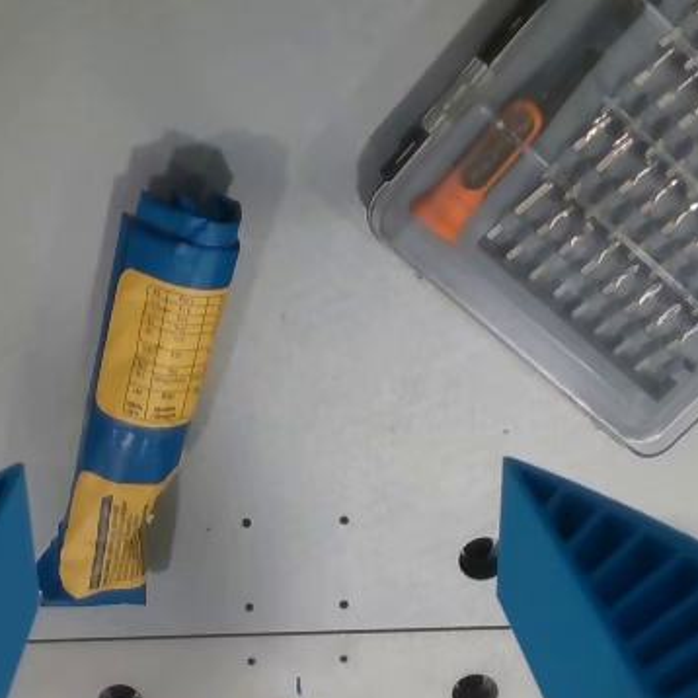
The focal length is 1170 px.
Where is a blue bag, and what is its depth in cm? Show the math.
Location: (149, 379)
Opposite edges: (91, 602), (193, 182)
Size in pixels = √((193 - 91)² + (602 - 182)²) = 432 px
Real size ≈ 14.9 cm
Distance = focal length × real size / size in pixels = 1170 × 14.9 / 432 = 40.4 cm
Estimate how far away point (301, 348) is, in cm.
40.6
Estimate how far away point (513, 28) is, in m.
0.353
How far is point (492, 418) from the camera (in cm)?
42.0
